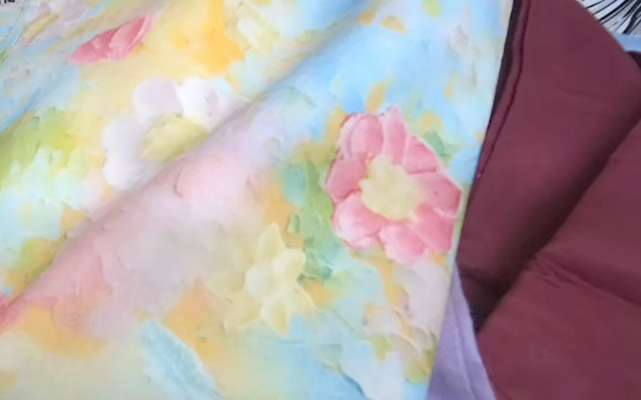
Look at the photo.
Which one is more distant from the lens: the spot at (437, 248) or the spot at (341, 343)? the spot at (437, 248)
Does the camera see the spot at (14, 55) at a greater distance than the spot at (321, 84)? yes
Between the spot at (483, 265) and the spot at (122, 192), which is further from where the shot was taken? the spot at (483, 265)
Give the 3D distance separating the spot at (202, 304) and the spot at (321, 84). around 6.8 cm
